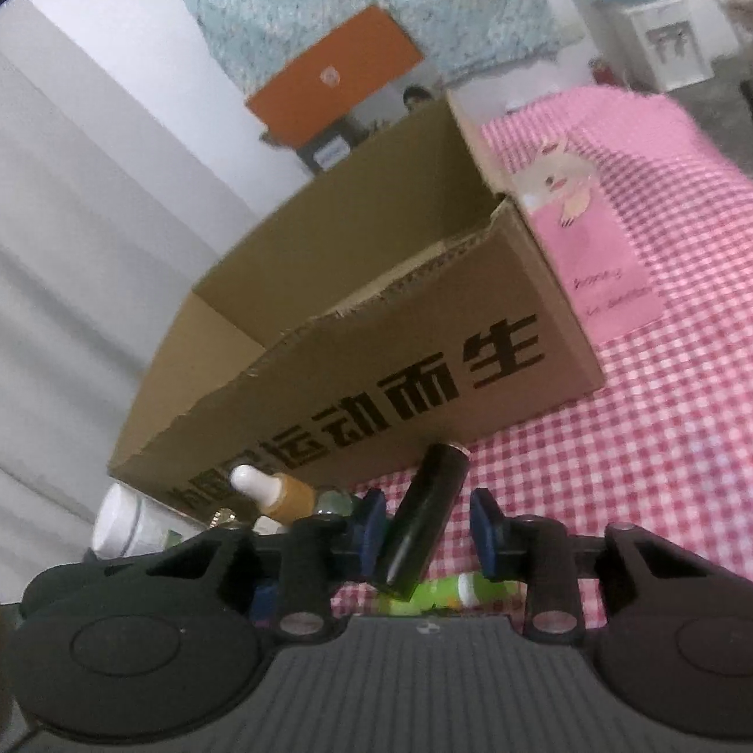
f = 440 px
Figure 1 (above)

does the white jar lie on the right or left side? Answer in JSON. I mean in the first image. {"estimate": "left"}
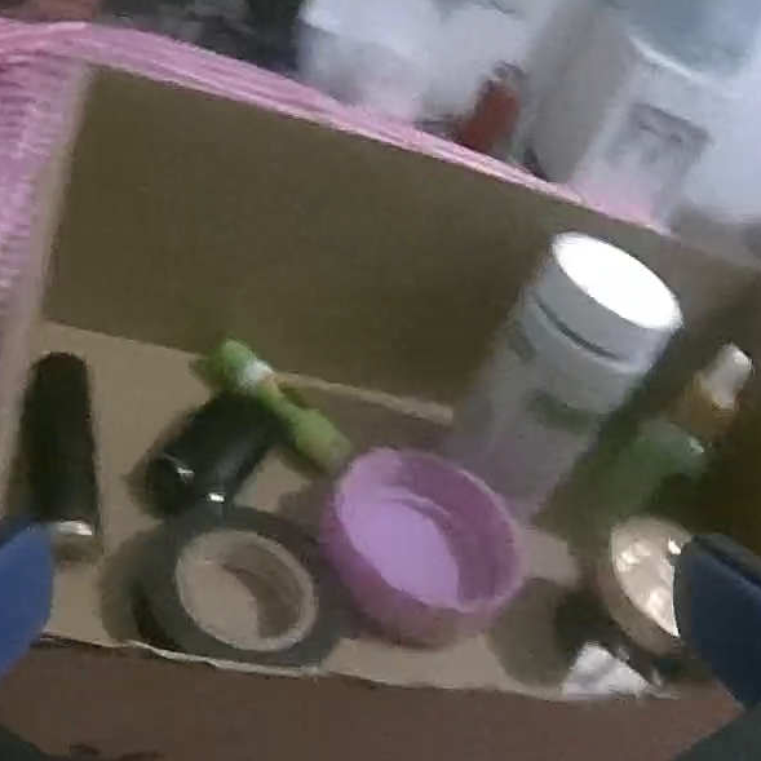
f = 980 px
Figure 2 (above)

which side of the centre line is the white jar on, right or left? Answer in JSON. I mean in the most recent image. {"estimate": "right"}
